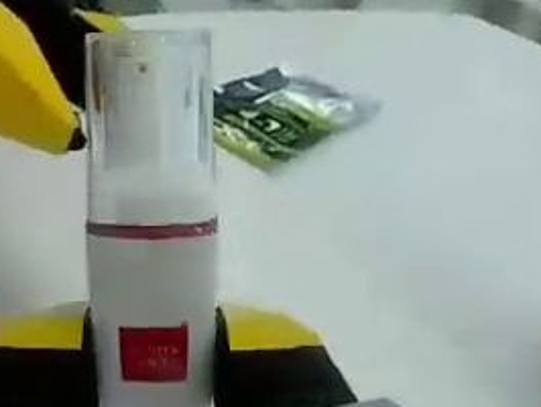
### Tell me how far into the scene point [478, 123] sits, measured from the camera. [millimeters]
around 398 millimeters

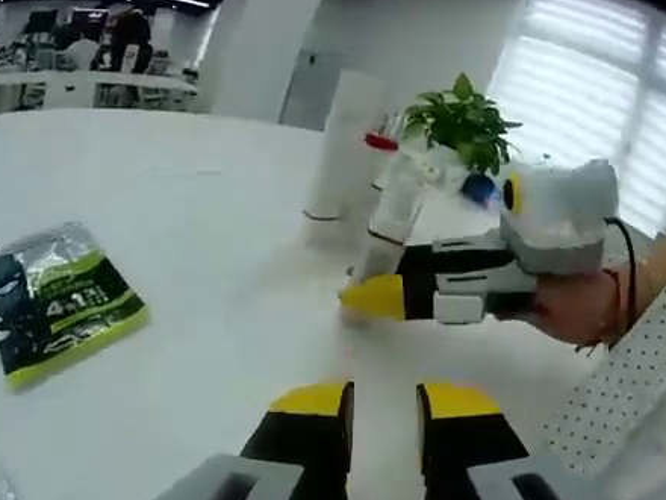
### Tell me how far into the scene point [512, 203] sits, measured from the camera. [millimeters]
around 188 millimeters

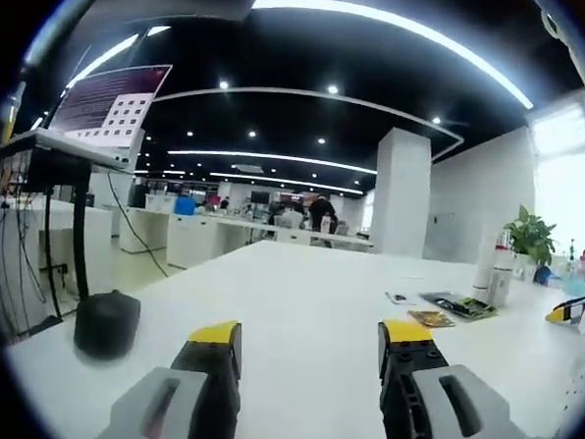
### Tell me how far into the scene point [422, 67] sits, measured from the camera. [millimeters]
around 1523 millimeters

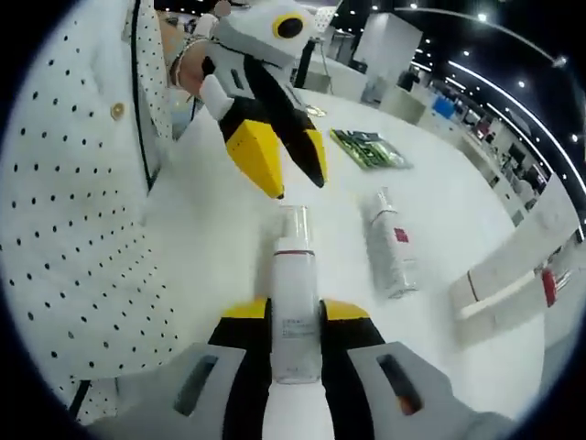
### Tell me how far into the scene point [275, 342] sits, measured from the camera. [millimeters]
around 93 millimeters

